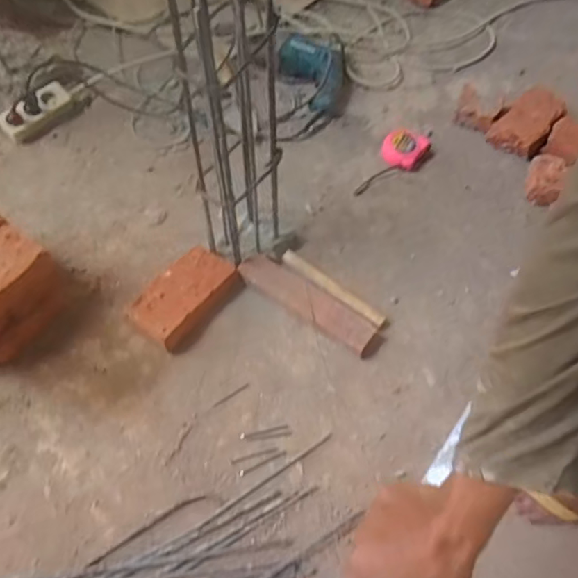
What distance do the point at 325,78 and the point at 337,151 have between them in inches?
8.23

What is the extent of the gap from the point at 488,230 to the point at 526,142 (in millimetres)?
250

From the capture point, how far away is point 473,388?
35.27 inches

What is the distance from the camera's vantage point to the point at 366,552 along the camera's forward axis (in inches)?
16.12

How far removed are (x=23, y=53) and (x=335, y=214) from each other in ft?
2.553

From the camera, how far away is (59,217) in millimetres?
1099

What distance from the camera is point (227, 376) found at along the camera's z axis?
0.916m

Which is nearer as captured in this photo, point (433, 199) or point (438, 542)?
point (438, 542)

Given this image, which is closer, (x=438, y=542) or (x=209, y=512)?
(x=438, y=542)

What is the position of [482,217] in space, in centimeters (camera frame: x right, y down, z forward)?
(40.1, -14.8, 111.1)

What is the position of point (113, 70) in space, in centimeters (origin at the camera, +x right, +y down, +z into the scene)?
(-40.0, -49.7, 125.2)

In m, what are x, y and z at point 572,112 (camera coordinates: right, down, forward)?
(0.662, -0.411, 1.259)

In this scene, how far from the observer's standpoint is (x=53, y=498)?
0.809 metres

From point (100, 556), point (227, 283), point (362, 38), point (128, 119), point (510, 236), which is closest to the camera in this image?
point (100, 556)

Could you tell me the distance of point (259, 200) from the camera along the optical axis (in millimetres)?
1118

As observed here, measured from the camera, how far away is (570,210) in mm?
292

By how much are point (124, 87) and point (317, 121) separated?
0.450 m

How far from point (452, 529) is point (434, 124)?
3.519 feet

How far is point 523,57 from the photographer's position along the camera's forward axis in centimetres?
141.0

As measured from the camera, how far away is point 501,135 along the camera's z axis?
1205mm

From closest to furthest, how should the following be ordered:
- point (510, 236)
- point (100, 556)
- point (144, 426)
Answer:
point (100, 556) < point (144, 426) < point (510, 236)

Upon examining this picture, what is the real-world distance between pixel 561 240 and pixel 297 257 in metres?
0.746

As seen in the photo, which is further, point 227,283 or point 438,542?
point 227,283
